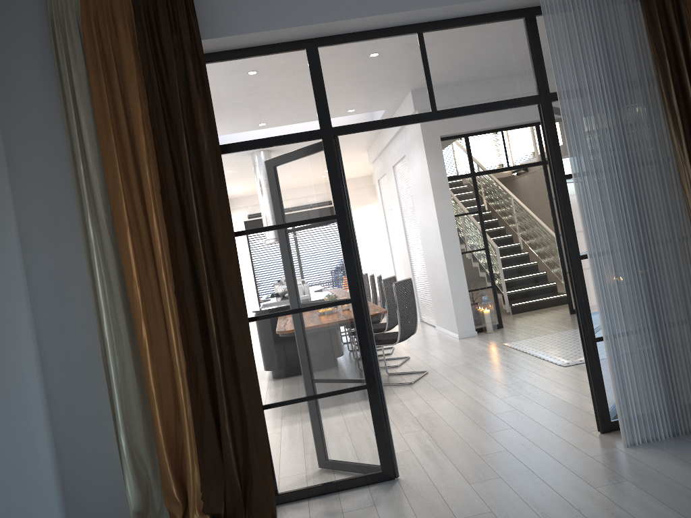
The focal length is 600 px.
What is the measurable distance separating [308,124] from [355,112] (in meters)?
0.29

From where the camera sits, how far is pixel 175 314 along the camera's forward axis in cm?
321

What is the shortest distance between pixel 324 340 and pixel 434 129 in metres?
5.04

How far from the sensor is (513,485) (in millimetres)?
3214

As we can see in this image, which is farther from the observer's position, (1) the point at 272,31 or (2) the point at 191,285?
(1) the point at 272,31

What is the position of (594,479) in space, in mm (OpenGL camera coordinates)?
(1291, -1228, -3105)

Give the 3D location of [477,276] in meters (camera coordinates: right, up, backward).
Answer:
(1.80, -0.45, -8.15)

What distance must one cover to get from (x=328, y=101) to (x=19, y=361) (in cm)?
220

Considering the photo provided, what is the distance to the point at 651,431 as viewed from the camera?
347 centimetres

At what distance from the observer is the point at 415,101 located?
3679 millimetres

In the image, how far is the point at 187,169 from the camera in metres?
3.17

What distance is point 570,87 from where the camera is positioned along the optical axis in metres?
3.52

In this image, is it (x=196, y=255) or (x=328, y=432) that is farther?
(x=328, y=432)

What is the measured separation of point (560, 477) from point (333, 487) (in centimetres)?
128

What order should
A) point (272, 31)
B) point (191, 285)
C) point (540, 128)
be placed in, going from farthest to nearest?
1. point (540, 128)
2. point (272, 31)
3. point (191, 285)

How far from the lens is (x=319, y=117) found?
11.8 feet

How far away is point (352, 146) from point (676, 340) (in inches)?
327

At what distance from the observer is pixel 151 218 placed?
3171 millimetres

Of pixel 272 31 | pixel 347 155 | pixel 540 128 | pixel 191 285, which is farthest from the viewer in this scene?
pixel 347 155

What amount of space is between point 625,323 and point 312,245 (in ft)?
6.20

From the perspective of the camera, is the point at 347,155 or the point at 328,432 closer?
the point at 328,432

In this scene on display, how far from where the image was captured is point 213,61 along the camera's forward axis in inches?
140

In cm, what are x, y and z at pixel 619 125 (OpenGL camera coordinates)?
(161, 69, -351)
